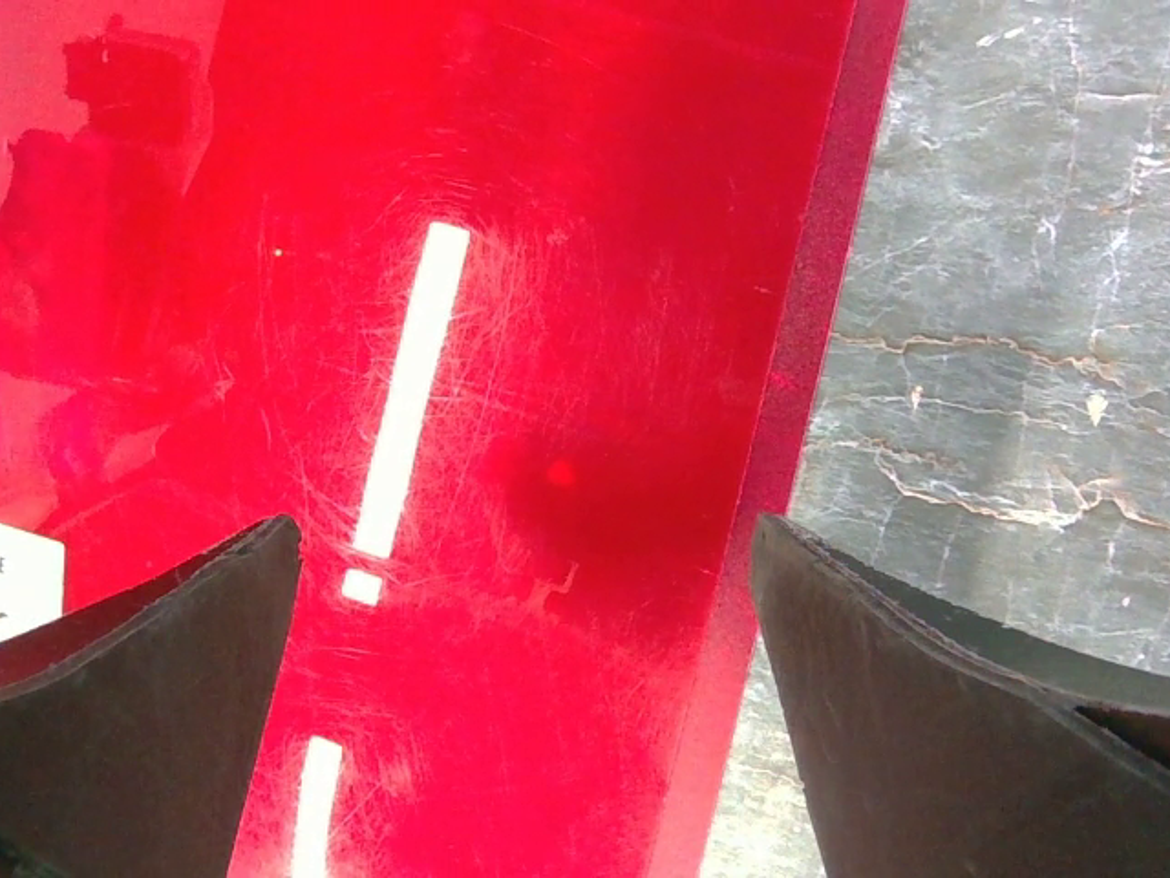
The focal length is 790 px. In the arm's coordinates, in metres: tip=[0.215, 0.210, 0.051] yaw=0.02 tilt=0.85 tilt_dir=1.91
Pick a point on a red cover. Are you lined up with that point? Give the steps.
Red cover: at (373, 255)
Where the gripper would land, going straight down: (582, 499)
Offset right in the picture ≈ -0.055 m
Offset up in the picture ≈ 0.059 m
Picture right, in the arm's axes = (cos(yaw), sin(yaw)) = (cos(0.02), sin(0.02)) = (1.000, 0.020)
Picture up, in the arm's axes = (-sin(yaw), cos(yaw)) = (-0.020, 1.000)
Move = offset right · picture right + offset up · picture up = -0.055 · (1.000, 0.020) + 0.059 · (-0.020, 1.000) = (-0.056, 0.058) m
Target = tip + move = (0.215, 0.210) + (-0.056, 0.058) = (0.159, 0.268) m
Distance to move = √((-0.056)² + 0.058²) = 0.081 m
Lined up (within 0.02 m)? 0.081 ≥ 0.02, so no
